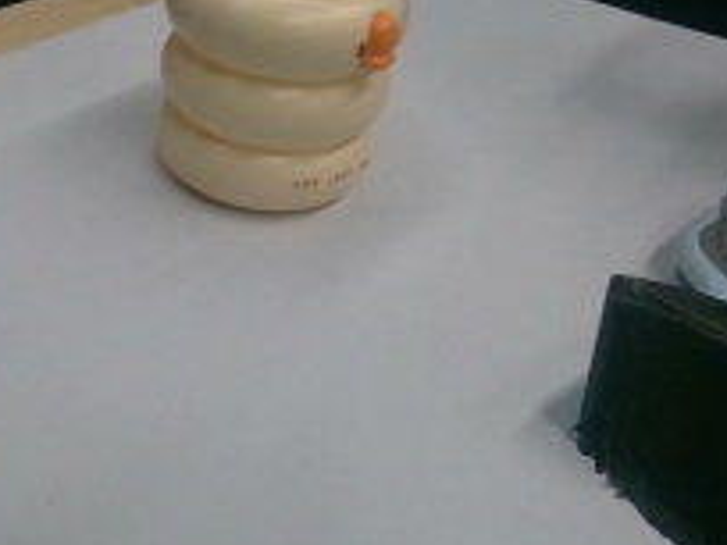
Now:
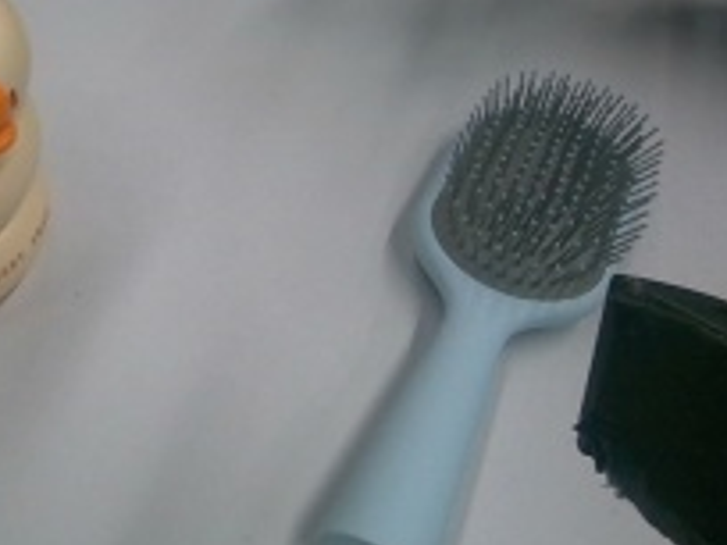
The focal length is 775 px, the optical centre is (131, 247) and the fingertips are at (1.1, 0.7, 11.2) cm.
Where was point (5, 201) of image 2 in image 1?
[361, 118]
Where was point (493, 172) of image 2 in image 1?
out of view
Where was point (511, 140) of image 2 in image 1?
out of view
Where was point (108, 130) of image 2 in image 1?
[414, 137]
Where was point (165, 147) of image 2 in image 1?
[460, 158]
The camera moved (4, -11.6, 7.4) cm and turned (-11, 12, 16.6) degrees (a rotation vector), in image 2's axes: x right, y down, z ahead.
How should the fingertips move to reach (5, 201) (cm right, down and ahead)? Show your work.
Match in image 1: (361, 118)
Lens distortion: small
Corrected for the turn = (361, 118) rotated by (11, -12, -16.6) degrees = (134, -73)
Parallax in y = -73 − 201 = -274 px
Pixels from centre = -73 − 247 = -320 px
Depth = (focal length × move down − pixels from centre × move ahead) ÷ parallax = (775 × (-11.6) − (-320) × 7.4) ÷ (-274) = (-8990 − (-2368)) ÷ (-274) = -6622 ÷ (-274) = 24.2 cm
Right of the camera = (x − centre x) × depth ÷ focal length = (5 − 131) × 24.2 ÷ 775 = -3.9 cm
Down from the camera = (y − centre y) × depth ÷ focal length = (201 − 247) × 24.2 ÷ 775 = -1.4 cm
From the fingertips = (right, down, depth) − fingertips = (-3.9, -1.4, 24.2) − (1.1, 0.7, 11.2) = (-5.0, -2.1, 13.0) cm
Between the fingers? no
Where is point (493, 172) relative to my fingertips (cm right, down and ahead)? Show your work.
Match in image 1: out of view, so can't triangulate
Depth by eye ≈ 27.8 cm
Right of the camera = (x − centre x) × depth ÷ focal length = (493 − 131) × 27.8 ÷ 775 = 13.0 cm
Down from the camera = (y − centre y) × depth ÷ focal length = (172 − 247) × 27.8 ÷ 775 = -2.7 cm
From the fingertips = (right, down, depth) − fingertips = (13.0, -2.7, 27.8) − (1.1, 0.7, 11.2) = (11.9, -3.4, 16.6) cm
Between the fingers? no
